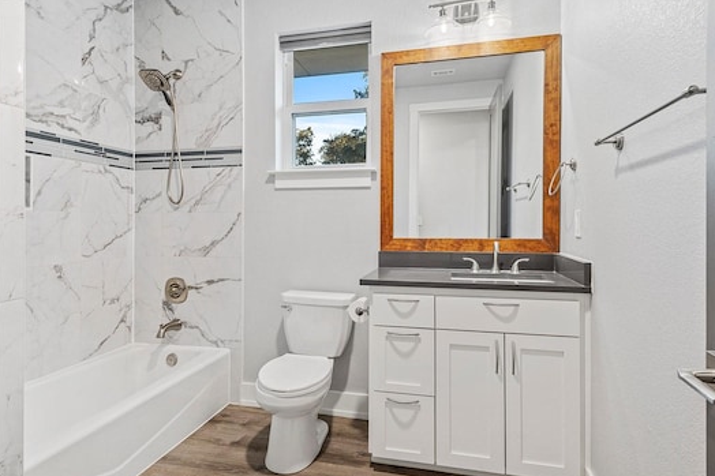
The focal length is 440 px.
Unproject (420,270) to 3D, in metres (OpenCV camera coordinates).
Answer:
(0.35, 0.18, 2.48)

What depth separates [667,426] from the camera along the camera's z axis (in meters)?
1.14

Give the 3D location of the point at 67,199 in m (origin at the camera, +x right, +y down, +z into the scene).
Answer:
(-1.65, -0.22, 2.48)

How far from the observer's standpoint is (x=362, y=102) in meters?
2.70

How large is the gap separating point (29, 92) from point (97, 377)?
1.62 m

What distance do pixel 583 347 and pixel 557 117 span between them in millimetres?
1191

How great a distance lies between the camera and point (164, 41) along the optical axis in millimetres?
2908

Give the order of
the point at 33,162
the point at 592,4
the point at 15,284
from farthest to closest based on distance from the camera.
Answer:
1. the point at 33,162
2. the point at 592,4
3. the point at 15,284

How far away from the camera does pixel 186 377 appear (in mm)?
2427

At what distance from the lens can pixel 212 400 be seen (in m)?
2.68

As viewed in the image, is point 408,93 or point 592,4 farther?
point 408,93

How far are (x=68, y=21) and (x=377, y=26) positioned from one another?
1.77m

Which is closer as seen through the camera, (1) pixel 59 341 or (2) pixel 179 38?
(1) pixel 59 341

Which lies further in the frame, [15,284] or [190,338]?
[190,338]

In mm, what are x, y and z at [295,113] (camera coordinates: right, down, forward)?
(-399, -797, 2822)

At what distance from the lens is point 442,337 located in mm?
2003

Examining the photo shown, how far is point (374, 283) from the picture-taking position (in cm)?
205

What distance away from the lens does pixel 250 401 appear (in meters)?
2.84

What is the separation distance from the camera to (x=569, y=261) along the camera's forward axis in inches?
82.6

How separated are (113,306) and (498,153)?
2.54 metres

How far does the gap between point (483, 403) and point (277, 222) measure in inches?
61.5

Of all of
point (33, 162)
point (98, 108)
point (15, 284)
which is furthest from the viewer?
point (98, 108)

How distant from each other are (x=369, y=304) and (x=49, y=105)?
2.03 meters
